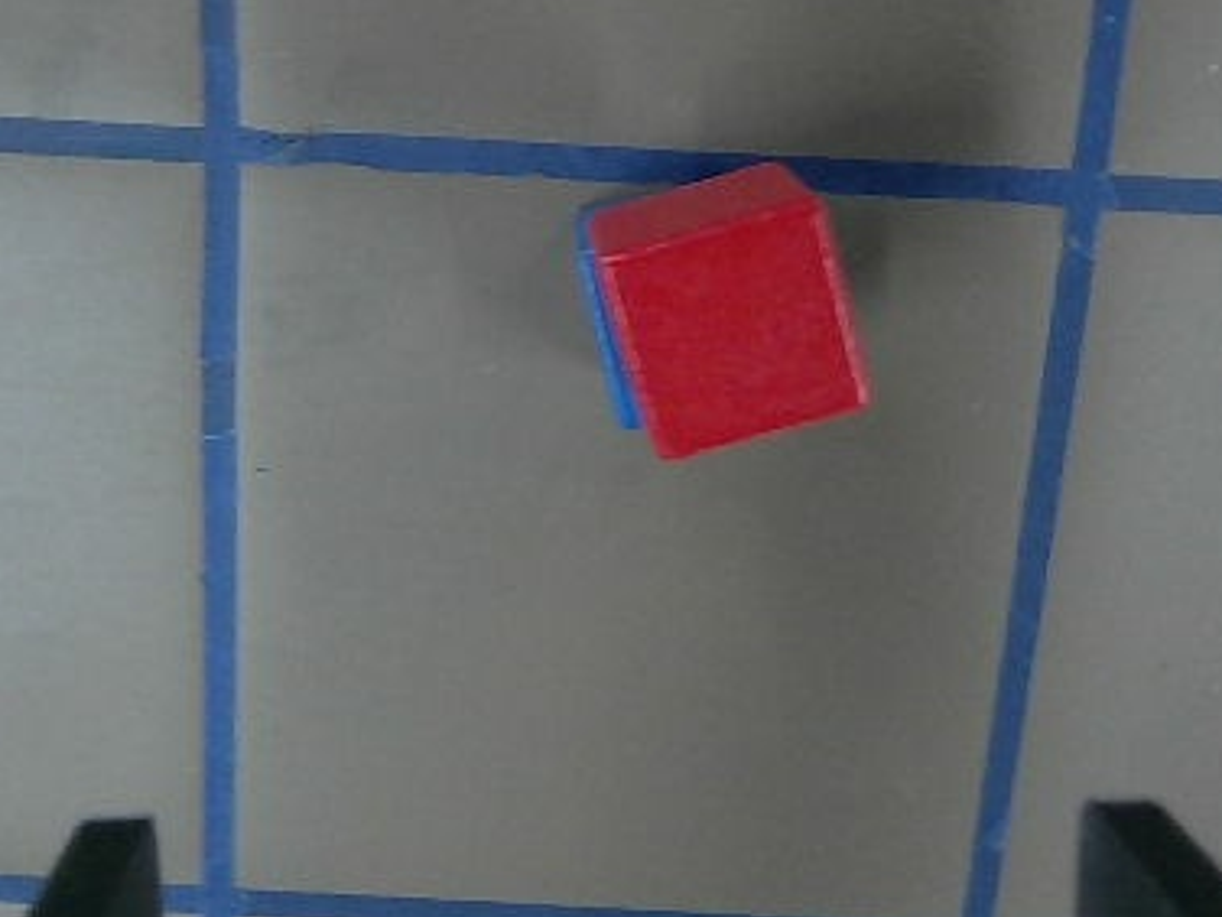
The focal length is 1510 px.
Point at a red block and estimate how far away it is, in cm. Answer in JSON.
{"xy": [726, 297], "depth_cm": 32.5}
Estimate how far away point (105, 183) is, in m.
0.418
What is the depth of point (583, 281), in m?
0.423
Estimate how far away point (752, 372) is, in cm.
32.9
